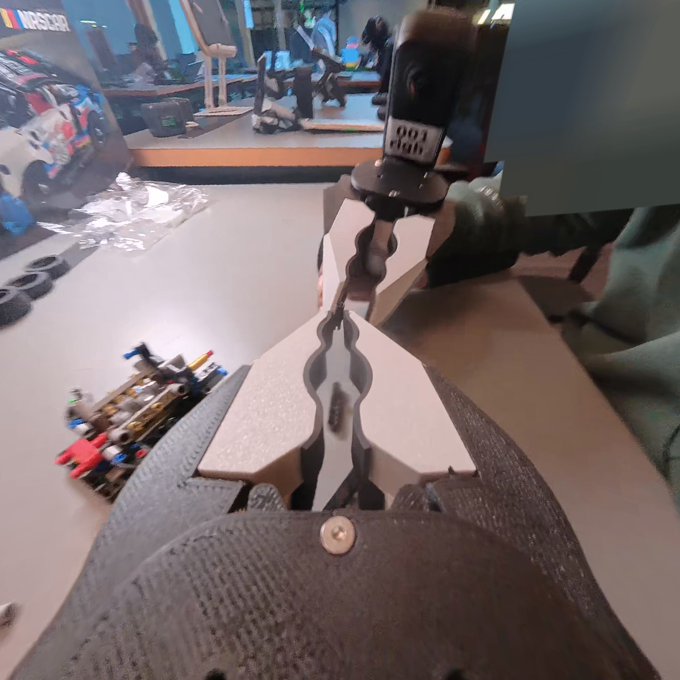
### The spot at pixel x=355, y=74 or the spot at pixel x=300, y=2, farther from camera?
the spot at pixel x=300, y=2

### I'd like the distance from the camera to the spot at pixel x=137, y=570.
around 4.9 centimetres

### What's the camera depth reading for the plastic bag located at x=136, y=213?
around 46.0 centimetres

### What's the distance to the spot at pixel x=18, y=147 from the camera position?
around 39.6 centimetres

### I need to know which is nearer the camera, the spot at pixel x=38, y=365 or the spot at pixel x=291, y=668.
the spot at pixel x=291, y=668

